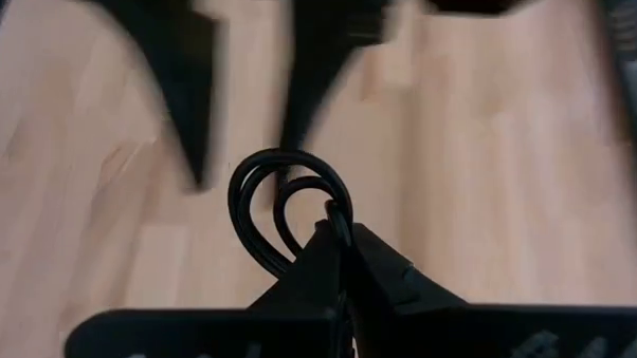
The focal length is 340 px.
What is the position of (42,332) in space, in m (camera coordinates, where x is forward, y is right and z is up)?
(0.288, -0.239, -0.133)

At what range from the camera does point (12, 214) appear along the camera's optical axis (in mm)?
317

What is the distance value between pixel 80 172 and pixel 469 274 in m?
0.405

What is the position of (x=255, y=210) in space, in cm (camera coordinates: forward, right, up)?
(34.4, -6.3, -3.2)

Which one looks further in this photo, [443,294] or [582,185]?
[582,185]

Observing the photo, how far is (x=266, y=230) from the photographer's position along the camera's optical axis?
1.113 feet

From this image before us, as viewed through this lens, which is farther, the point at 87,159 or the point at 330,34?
the point at 87,159

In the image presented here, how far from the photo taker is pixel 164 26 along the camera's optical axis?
12.9 cm

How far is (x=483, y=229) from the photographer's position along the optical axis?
0.364m

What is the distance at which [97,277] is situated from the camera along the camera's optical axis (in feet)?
1.009

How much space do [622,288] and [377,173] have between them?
0.916 feet

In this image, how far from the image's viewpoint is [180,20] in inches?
5.16

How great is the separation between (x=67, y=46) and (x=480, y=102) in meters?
0.492

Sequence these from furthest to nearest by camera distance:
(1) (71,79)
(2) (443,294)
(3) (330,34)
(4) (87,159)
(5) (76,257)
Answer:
(1) (71,79), (4) (87,159), (5) (76,257), (3) (330,34), (2) (443,294)

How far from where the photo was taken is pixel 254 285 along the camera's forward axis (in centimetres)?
32.0

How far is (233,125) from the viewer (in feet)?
1.221

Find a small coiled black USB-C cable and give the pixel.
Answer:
[262,201]

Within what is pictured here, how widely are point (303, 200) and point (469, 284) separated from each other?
0.186 meters
